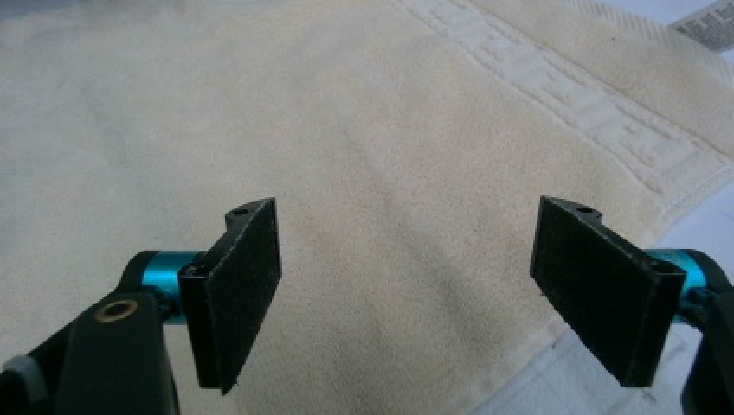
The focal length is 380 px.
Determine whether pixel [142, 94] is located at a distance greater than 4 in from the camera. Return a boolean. True
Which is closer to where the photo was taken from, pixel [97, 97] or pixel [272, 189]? pixel [272, 189]
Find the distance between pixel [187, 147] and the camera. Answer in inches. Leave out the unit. 7.3
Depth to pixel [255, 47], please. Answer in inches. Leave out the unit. 9.2
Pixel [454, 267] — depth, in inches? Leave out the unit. 5.7
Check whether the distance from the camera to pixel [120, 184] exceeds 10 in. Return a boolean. False
